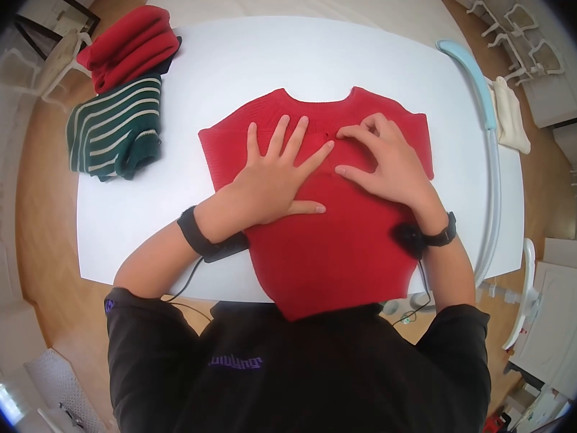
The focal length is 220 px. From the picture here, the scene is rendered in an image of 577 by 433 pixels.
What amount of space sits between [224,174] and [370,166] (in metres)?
0.228

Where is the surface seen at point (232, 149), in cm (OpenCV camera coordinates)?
(-8.4, -10.1, 31.8)

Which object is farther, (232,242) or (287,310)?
(287,310)

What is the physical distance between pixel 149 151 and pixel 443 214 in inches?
18.46

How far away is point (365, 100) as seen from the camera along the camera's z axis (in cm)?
34.1

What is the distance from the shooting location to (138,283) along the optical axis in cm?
27.5

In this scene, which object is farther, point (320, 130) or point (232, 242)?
point (320, 130)

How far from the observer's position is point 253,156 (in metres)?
0.320

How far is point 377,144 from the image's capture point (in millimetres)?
293

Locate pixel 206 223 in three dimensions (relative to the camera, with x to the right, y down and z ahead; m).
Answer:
(-0.096, 0.008, 0.248)

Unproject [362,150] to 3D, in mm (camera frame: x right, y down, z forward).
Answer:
(121, -107, 337)

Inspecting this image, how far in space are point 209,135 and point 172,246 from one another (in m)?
0.177

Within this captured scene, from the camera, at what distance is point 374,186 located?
302 millimetres

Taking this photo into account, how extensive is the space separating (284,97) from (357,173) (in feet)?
0.581

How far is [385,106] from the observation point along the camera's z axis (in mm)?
340

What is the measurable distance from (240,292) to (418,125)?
2.169 ft

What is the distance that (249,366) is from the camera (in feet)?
0.706

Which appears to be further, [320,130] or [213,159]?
[320,130]

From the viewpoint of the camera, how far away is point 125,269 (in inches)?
10.75

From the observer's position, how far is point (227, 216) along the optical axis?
25.1cm

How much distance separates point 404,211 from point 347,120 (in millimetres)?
184
